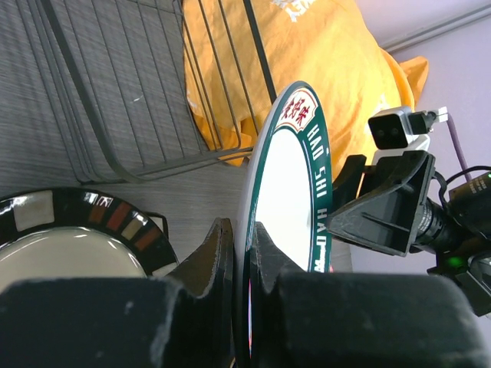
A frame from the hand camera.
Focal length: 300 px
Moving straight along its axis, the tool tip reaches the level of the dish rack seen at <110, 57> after 23.7 cm.
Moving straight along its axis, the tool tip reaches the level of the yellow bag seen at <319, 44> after 38.2 cm.
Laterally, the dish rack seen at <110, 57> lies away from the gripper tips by 14.4 cm to the left.
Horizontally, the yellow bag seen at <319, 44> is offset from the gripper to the right.
